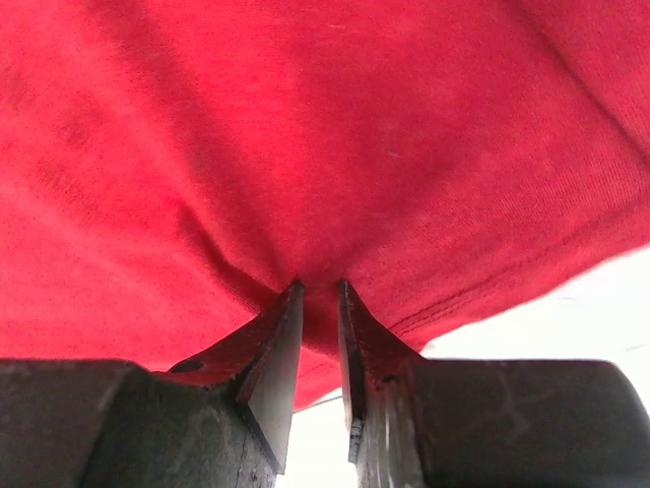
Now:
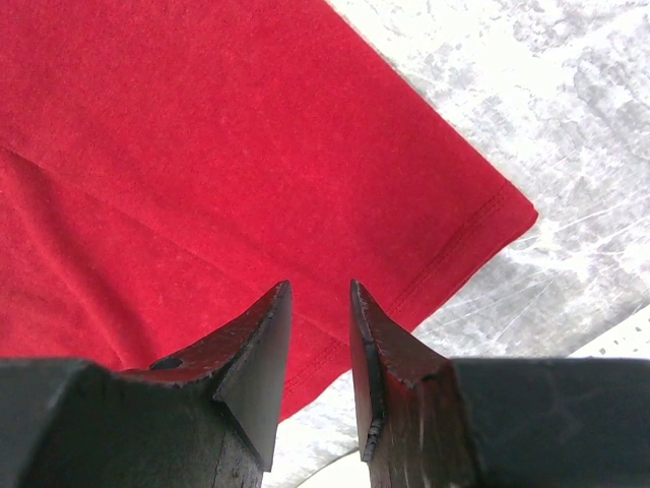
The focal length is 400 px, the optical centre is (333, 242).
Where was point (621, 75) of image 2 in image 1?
out of view
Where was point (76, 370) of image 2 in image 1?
on the gripper
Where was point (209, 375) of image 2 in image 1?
on the gripper
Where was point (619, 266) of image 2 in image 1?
out of view
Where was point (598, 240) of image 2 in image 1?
out of view
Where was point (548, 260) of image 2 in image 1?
out of view
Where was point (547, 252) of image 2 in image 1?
out of view
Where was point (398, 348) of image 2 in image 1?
on the gripper
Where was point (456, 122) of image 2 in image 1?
out of view
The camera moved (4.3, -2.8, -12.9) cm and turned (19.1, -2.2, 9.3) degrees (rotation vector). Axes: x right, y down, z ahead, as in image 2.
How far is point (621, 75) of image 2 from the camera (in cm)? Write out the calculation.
Same point in image 1: out of view, so can't triangulate
Depth ≈ 19.3 cm
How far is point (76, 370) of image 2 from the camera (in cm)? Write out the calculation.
Same point in image 1: it moves with the camera, so can't triangulate
Depth ≈ 3.3 cm
